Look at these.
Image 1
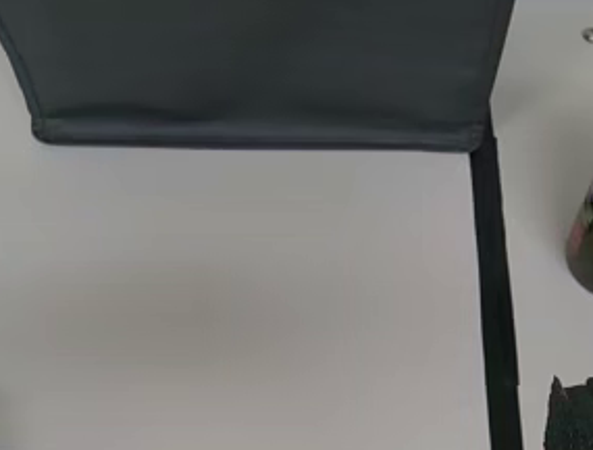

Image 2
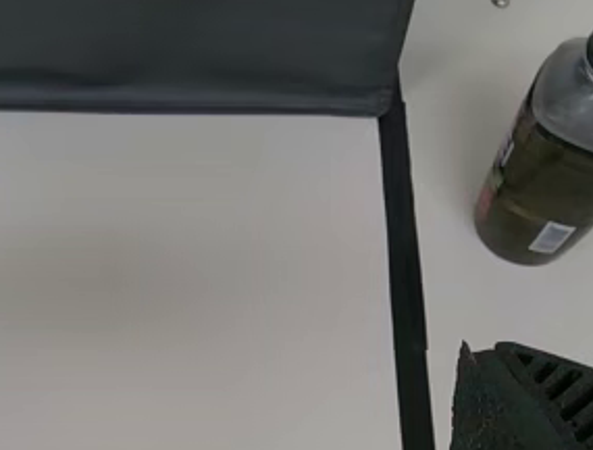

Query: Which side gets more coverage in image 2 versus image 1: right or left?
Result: Right.
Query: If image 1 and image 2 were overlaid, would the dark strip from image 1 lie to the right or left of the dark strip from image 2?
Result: Right.
